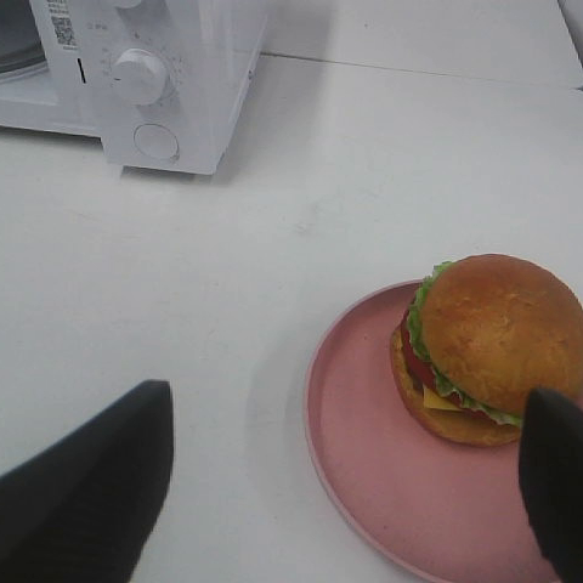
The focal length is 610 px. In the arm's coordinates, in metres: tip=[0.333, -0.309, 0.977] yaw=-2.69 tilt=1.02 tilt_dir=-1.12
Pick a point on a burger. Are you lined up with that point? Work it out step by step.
Burger: at (496, 346)
Going straight down, the gripper lands: below the picture
Gap right in the picture ≈ 0.080 m
Gap up in the picture ≈ 0.117 m
Picture right, in the arm's axes = (cos(yaw), sin(yaw)) = (cos(-2.69), sin(-2.69)) = (-0.900, -0.436)
Picture up, in the arm's axes = (-sin(yaw), cos(yaw)) = (0.436, -0.900)
Move = gap right × picture right + gap up × picture up = 0.080 × (-0.900, -0.436) + 0.117 × (0.436, -0.900) = (-0.021, -0.140) m
Goal = tip + move = (0.333, -0.309) + (-0.021, -0.140) = (0.312, -0.449) m
Distance to move = √((-0.021)² + (-0.140)²) = 0.142 m
Lined up (within 0.02 m)? 0.142 ≥ 0.02, so no
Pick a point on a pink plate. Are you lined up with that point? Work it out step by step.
Pink plate: at (379, 468)
Going straight down, the gripper lands: below the picture
Gap right in the picture ≈ 0.020 m
Gap up in the picture ≈ 0.078 m
Picture right, in the arm's axes = (cos(yaw), sin(yaw)) = (cos(-2.69), sin(-2.69)) = (-0.900, -0.436)
Picture up, in the arm's axes = (-sin(yaw), cos(yaw)) = (0.436, -0.900)
Move = gap right × picture right + gap up × picture up = 0.020 × (-0.900, -0.436) + 0.078 × (0.436, -0.900) = (0.016, -0.079) m
Goal = tip + move = (0.333, -0.309) + (0.016, -0.079) = (0.349, -0.388) m
Distance to move = √(0.016² + (-0.079)²) = 0.081 m
Lined up (within 0.02 m)? 0.081 ≥ 0.02, so no
